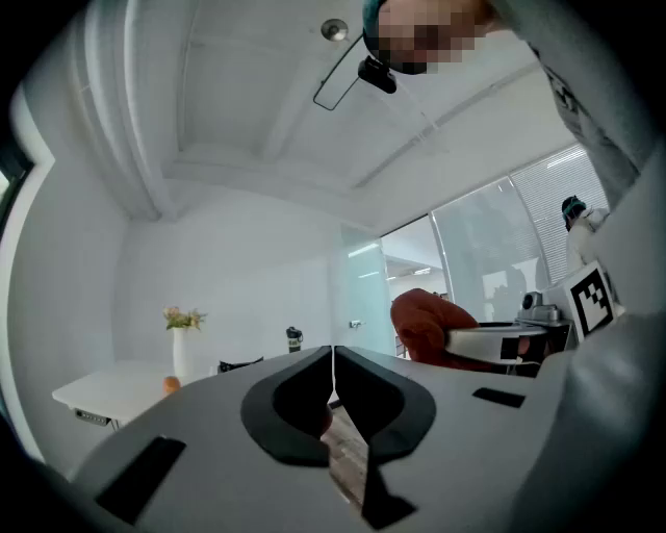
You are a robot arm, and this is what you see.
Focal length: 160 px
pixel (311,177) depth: 7 ft.
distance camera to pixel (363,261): 7 ft.
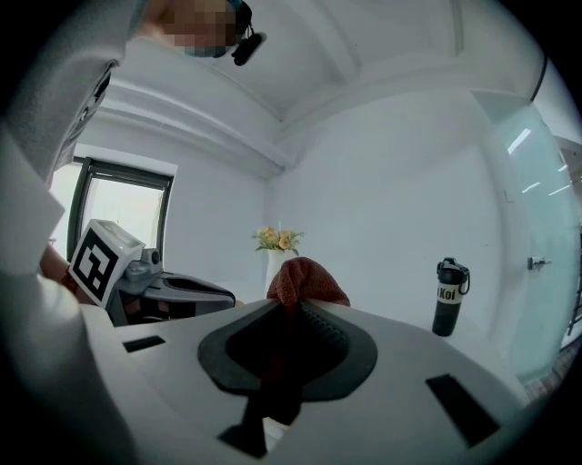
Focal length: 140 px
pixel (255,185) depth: 5 ft.
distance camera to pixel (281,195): 5 ft.
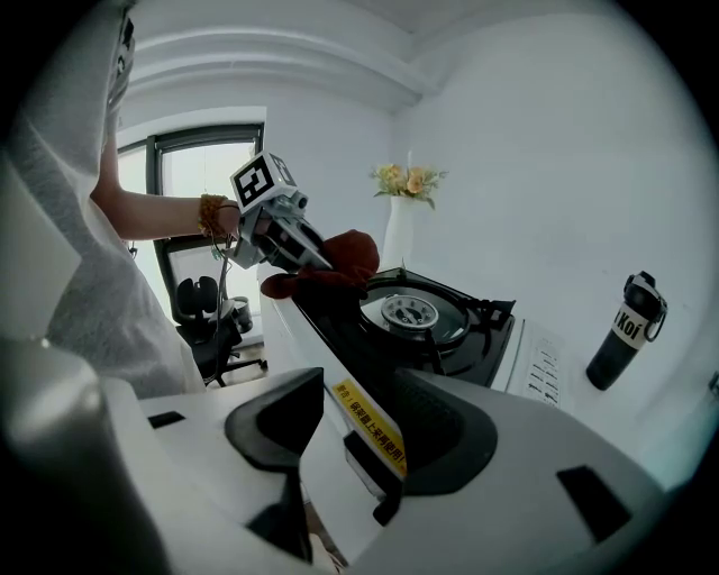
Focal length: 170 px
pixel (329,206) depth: 4 ft.
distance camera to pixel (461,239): 3 ft.
